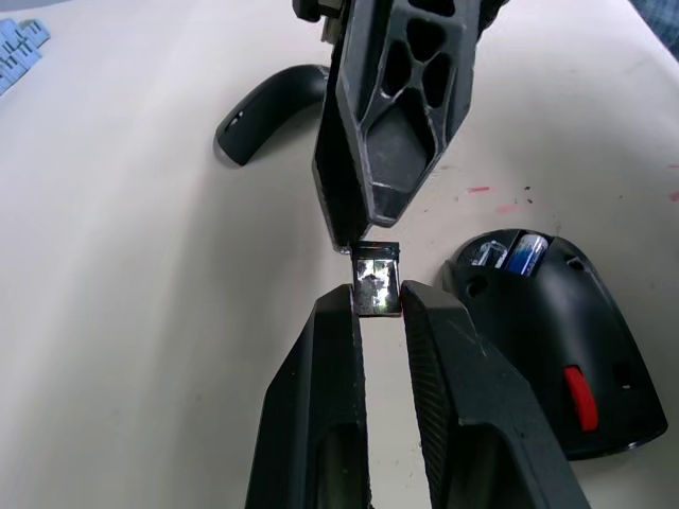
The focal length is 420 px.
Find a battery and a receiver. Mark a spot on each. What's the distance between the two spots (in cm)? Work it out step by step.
Battery: pixel (521, 255), depth ≈ 17.7 cm
Receiver: pixel (376, 278), depth ≈ 10.1 cm
Offset in the image plane ≈ 6.8 cm
Depth offset = 17.7 - 10.1 = 7.6 cm
Straight-line distance = √(offset in the image plane² + depth offset²) = √(6.8² + 7.6²) = 10.2 cm
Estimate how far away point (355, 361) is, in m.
0.070
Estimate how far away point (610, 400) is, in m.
0.143
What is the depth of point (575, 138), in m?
0.240
